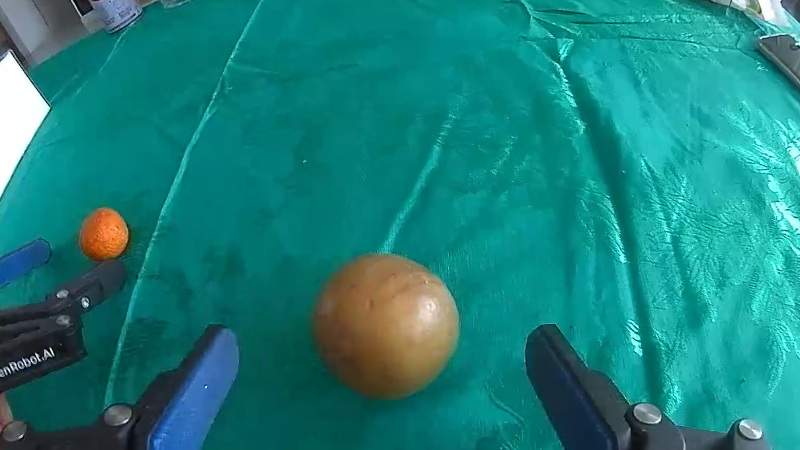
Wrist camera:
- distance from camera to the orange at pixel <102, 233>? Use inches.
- Its depth is about 7.4 inches.
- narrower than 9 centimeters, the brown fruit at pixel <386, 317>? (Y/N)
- Y
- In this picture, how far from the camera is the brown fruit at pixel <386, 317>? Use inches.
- The depth is 4.3 inches.
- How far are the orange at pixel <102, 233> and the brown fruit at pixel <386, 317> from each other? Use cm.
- Best guess: 17.4 centimeters.
